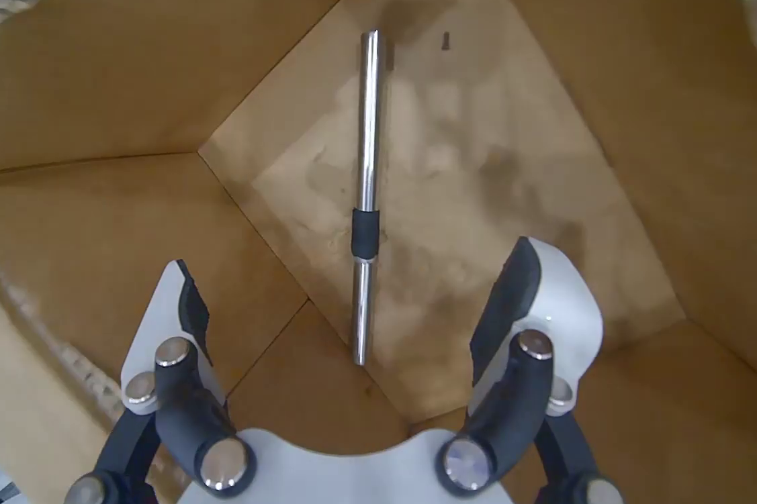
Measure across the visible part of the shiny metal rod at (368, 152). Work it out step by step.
True size ≈ 22.5 cm
Edge pixels: (360, 364), (374, 30)
Size in the image = √((374 - 360)² + (364 - 30)²) = 334 px
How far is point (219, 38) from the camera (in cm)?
15.6
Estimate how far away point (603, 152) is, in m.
0.179
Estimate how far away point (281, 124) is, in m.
0.224
